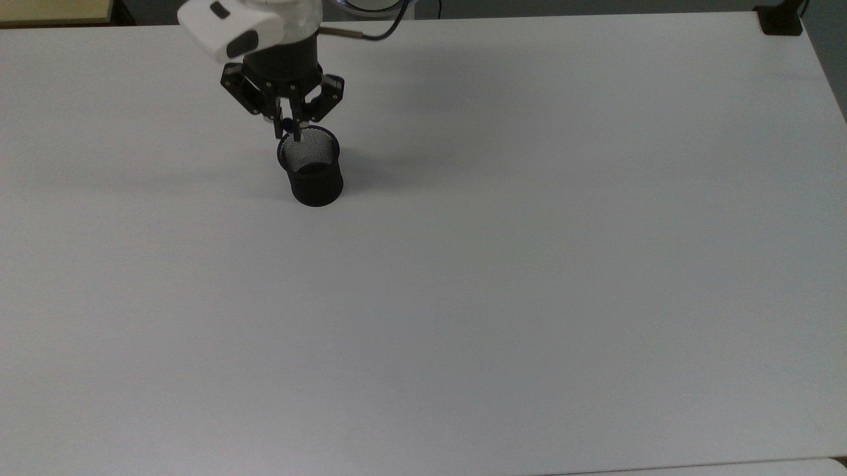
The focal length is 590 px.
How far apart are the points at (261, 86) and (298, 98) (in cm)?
4.1
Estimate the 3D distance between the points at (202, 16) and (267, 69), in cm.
8.3
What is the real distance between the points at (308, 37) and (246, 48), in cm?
7.0
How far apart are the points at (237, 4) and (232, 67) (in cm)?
13.9
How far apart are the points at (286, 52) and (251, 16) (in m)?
0.060
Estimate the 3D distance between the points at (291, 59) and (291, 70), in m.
0.014
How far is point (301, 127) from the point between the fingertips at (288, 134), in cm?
2.9
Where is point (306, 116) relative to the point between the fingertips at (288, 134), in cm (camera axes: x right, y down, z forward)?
2.9, -1.5, -4.0
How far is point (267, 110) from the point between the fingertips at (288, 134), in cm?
5.8
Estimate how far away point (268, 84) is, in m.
0.626
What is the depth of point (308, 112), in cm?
68.0
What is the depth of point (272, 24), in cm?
52.2
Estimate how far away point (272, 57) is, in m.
0.569
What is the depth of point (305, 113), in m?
0.682
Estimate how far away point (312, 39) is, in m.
0.578
